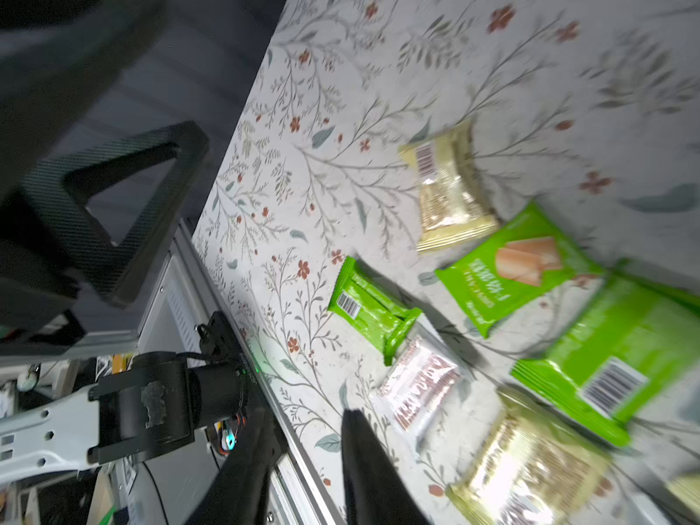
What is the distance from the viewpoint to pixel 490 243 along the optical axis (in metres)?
0.202

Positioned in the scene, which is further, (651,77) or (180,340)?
(180,340)

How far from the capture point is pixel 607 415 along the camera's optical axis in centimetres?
16.9

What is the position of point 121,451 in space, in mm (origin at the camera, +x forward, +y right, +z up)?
(227, -194, -150)

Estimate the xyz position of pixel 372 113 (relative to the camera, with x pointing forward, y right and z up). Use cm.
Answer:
(28.0, 1.9, 13.0)

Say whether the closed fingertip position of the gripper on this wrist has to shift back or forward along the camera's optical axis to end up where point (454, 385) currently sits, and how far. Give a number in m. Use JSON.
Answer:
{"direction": "forward", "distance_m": 0.119}

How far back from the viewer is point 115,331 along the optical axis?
0.547 metres

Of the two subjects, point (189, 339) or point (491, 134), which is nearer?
point (491, 134)

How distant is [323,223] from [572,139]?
0.644ft

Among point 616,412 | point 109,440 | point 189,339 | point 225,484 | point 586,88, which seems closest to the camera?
point 225,484

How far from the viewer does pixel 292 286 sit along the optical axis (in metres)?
0.323

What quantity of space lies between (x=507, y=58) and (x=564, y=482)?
0.806 feet

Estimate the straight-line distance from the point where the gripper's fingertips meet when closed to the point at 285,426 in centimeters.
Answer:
25.3

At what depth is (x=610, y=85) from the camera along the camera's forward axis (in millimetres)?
190

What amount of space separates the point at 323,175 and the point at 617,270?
0.233m

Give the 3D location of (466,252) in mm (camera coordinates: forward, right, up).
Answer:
(225, 81, 7)

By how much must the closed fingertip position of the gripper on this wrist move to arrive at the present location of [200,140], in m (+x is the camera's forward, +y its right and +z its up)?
(0.031, -0.056, 0.101)

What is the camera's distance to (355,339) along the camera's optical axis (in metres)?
0.273

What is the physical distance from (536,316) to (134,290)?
8.72 inches

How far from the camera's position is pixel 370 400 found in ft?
0.857

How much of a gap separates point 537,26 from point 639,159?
0.105 meters

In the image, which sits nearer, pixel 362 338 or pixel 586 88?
pixel 586 88

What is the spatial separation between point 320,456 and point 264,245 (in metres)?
0.220

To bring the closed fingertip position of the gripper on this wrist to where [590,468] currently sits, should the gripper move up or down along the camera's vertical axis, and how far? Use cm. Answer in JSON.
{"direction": "down", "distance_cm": 5.1}

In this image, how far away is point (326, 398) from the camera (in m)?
0.285

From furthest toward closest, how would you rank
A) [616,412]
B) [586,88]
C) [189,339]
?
[189,339] → [586,88] → [616,412]

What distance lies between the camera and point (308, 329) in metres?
0.304
